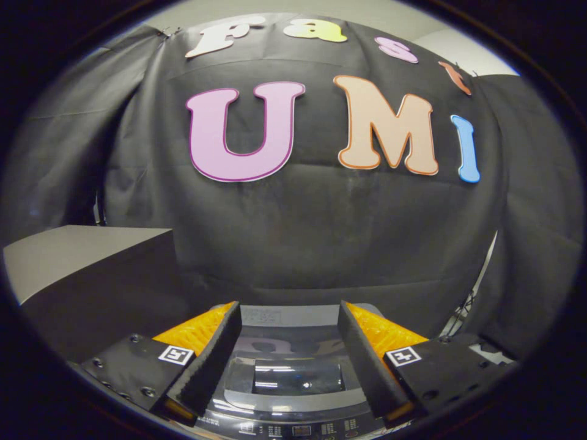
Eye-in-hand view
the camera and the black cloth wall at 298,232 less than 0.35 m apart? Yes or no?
no
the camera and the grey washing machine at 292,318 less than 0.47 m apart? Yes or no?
yes
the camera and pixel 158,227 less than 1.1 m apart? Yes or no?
yes
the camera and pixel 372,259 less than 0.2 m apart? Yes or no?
no
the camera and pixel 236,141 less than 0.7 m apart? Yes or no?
yes
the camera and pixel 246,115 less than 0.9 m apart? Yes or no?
yes
